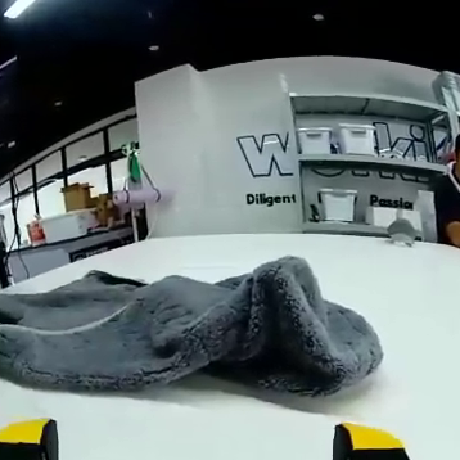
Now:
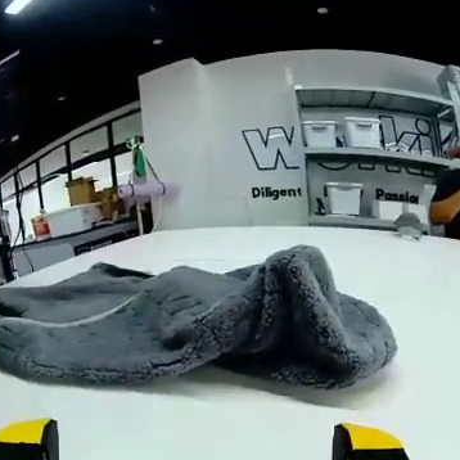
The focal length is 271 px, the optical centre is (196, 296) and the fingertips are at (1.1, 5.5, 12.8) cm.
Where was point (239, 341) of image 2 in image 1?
[227, 350]
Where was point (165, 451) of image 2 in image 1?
[157, 454]
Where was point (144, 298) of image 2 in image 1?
[136, 307]
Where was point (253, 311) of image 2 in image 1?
[241, 321]
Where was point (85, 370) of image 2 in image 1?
[79, 377]
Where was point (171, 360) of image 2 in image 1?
[162, 368]
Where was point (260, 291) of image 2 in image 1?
[247, 301]
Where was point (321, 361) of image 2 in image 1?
[307, 370]
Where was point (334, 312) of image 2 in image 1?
[320, 322]
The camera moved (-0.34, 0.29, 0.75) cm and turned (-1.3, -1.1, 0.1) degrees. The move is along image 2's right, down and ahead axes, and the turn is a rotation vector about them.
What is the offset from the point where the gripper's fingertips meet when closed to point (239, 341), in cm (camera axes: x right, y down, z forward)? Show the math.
Same point in image 1: (227, 350)
Lens distortion: small
With the camera's turn undone = (227, 350) rotated by (1.3, 1.1, -0.1) degrees = (232, 344)
Disparity in x = 232 - 239 = -7 px, too small to triangulate
Depth by eye ≈ 18.3 cm
Right of the camera = (x - centre x) · depth / focal length = (239 - 196) · 18.3 / 271 = 2.9 cm
Down from the camera = (y - centre y) · depth / focal length = (341 - 296) · 18.3 / 271 = 3.0 cm
From the fingertips = (right, down, depth) - fingertips = (2.9, 3.0, 18.3) - (1.1, 5.5, 12.8) = (1.8, -2.5, 5.5) cm
Would closing now pinch that exact spot? no
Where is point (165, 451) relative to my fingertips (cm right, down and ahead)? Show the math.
Same point in image 1: (157, 454)
Lens distortion: too large to triangulate
Depth by eye ≈ 13.8 cm
Right of the camera ≈ -1.8 cm
Down from the camera ≈ 9.0 cm
From the fingertips = (right, down, depth) - fingertips = (-1.8, 9.0, 13.8) - (1.1, 5.5, 12.8) = (-2.9, 3.5, 1.0) cm
Would closing now pinch that exact spot? no
